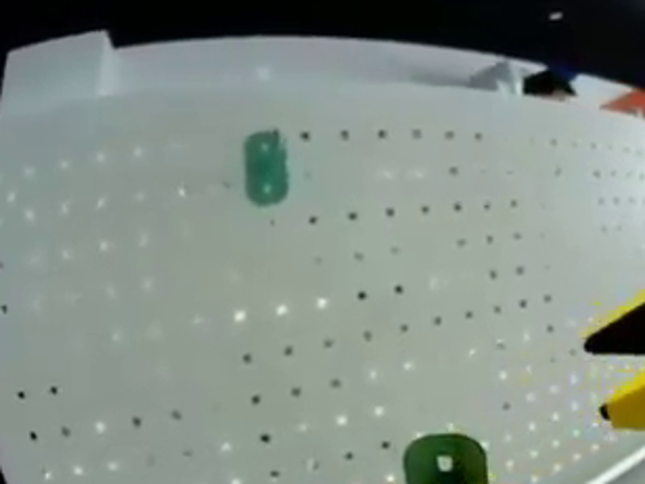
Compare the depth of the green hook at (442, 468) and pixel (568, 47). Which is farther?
pixel (568, 47)
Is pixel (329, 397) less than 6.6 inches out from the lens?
No
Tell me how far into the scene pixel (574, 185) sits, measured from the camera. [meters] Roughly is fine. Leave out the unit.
0.33
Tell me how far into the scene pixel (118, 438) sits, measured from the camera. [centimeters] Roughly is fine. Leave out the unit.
23
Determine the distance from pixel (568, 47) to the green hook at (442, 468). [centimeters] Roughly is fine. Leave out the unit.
381
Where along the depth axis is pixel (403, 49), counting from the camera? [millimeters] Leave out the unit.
2937
